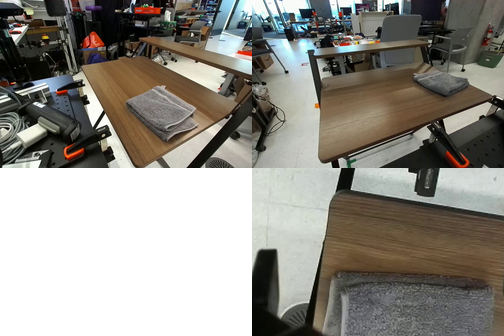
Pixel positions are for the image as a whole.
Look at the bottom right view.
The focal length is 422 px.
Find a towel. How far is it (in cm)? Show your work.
Position in the image: (420, 314)
Edge pixels: (325, 314), (492, 320)
Apparent size = √((492 − 325)² + (320 − 314)²) = 167 px
Actual size ≈ 18.4 cm
Depth = focal length × actual size ÷ apparent size = 422 × 18.4 ÷ 167 = 46.5 cm
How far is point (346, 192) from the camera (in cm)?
47.1
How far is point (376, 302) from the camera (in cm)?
47.6
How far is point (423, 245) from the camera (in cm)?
46.9
